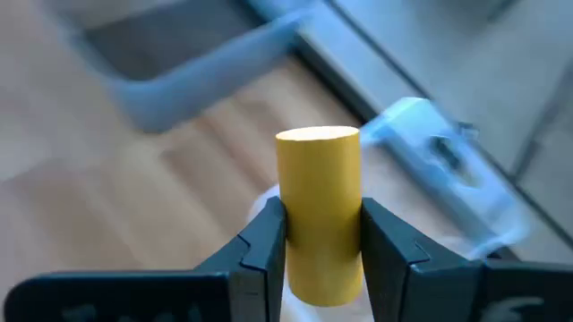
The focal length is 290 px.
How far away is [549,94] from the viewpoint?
4.480 ft

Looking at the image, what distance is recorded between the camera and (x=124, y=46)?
0.278 m

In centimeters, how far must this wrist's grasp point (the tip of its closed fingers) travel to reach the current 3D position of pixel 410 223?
22.0

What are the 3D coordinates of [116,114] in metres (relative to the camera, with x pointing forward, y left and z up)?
(0.250, 0.152, 0.041)

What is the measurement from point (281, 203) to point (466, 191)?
0.228m

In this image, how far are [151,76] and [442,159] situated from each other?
0.927 feet

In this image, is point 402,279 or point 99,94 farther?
point 99,94

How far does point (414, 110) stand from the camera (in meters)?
0.258

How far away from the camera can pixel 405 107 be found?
258 millimetres

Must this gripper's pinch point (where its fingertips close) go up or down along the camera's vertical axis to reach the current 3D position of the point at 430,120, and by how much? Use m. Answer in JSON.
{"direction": "up", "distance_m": 0.055}

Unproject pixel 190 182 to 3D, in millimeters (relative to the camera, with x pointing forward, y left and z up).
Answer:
(246, 87, -17)

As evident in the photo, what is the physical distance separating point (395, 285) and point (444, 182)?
9.39 inches

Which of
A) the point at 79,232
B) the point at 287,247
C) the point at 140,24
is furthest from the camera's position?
the point at 140,24

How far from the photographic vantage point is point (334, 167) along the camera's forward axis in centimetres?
9.0

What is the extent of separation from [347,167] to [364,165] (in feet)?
0.723

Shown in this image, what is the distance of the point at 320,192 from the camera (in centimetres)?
9.0

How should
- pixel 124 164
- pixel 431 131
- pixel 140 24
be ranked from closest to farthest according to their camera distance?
pixel 124 164 → pixel 431 131 → pixel 140 24

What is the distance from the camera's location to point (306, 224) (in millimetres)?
93

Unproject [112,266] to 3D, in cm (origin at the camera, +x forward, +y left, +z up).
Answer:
(20.5, 12.8, -7.5)

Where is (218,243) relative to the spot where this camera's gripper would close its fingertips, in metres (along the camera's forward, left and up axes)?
(0.124, 0.071, -0.048)

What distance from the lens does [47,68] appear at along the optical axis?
0.247 meters

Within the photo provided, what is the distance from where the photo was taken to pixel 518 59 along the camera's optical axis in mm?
1363

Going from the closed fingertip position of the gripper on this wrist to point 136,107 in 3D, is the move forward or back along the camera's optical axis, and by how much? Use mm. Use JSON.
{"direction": "forward", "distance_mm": 100}

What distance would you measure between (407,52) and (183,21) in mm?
1268

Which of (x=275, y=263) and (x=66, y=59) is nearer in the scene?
(x=275, y=263)

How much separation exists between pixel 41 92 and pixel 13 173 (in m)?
0.072

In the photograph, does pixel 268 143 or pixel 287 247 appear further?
pixel 268 143
